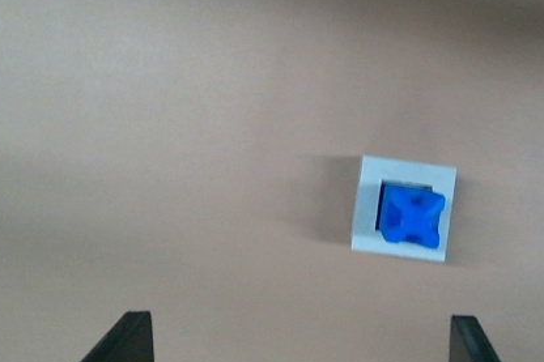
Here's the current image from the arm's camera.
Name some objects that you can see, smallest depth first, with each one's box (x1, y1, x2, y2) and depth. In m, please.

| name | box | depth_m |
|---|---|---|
| blue plastic block | [378, 183, 446, 250] | 0.456 |
| light grey square box | [352, 156, 456, 263] | 0.482 |

